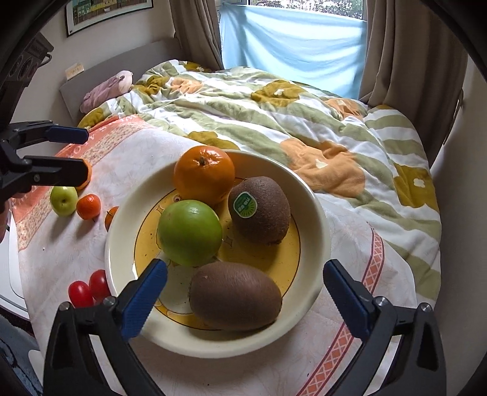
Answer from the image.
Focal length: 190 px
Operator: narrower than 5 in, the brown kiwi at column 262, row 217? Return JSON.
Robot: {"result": true}
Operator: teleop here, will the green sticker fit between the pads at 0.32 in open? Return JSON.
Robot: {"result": false}
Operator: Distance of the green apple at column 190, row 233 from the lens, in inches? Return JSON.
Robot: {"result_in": 5.0}
